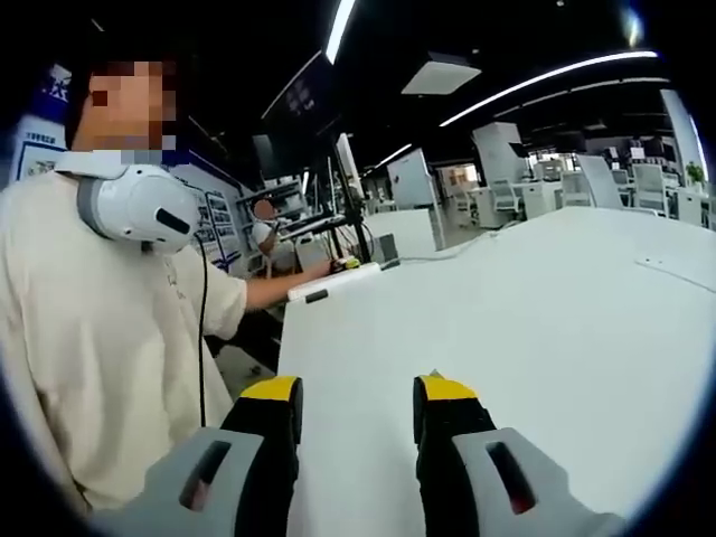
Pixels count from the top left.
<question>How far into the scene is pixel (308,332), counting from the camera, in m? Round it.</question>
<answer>0.35 meters.</answer>
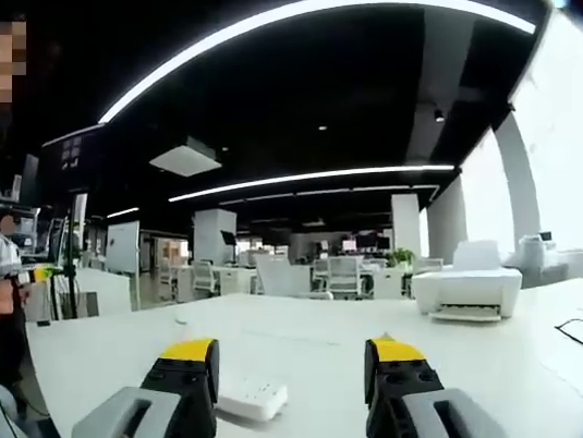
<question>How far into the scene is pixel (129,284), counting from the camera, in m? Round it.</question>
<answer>1.79 meters.</answer>
